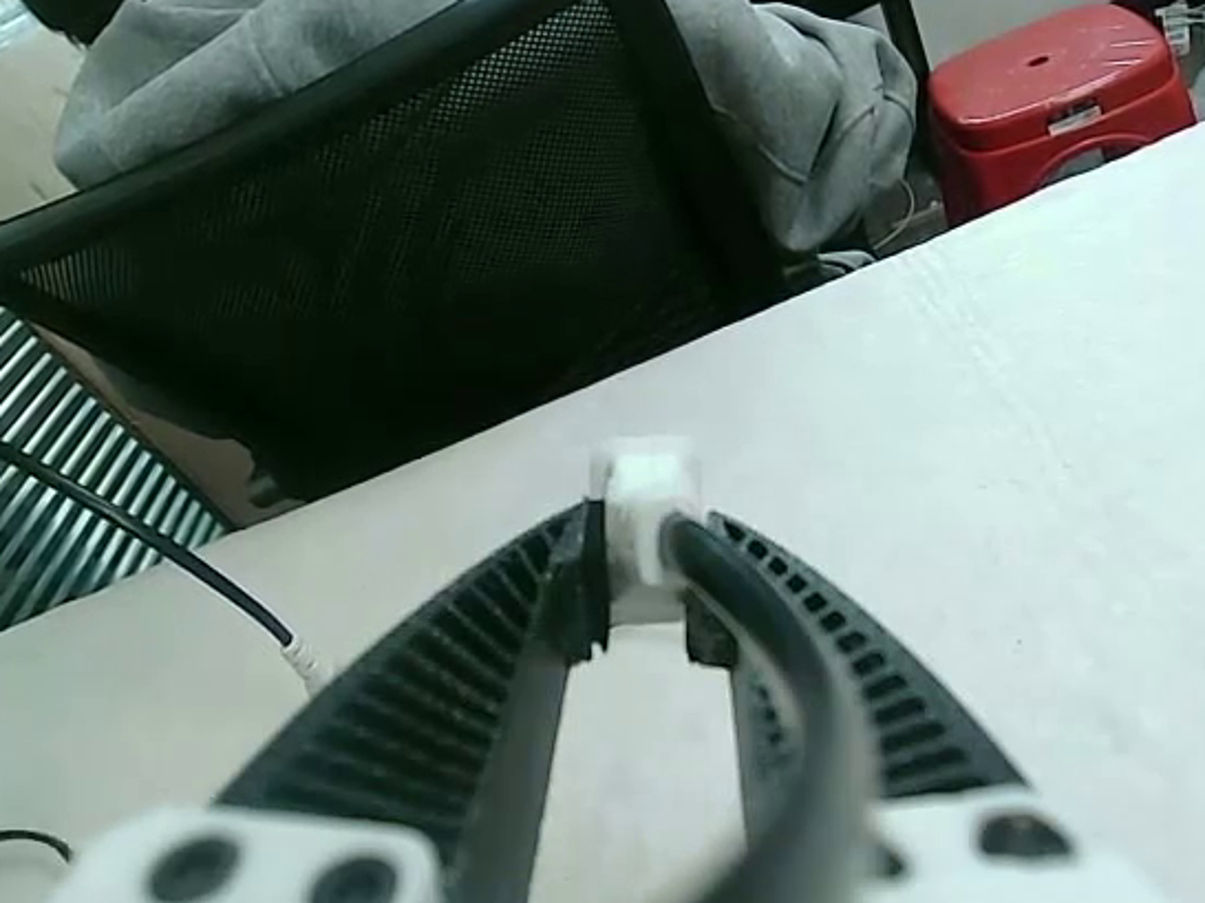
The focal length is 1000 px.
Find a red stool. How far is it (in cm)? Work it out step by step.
Pixel: (1056, 80)
Edges: (933, 149), (1171, 48)
Apparent size = √((1171 - 933)² + (149 - 48)²) = 259 px
True size ≈ 23.1 cm
Depth = focal length · true size / apparent size = 1000 · 23.1 / 259 = 89.2 cm
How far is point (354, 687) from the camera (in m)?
0.095
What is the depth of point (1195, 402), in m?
0.331
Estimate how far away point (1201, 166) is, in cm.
42.4
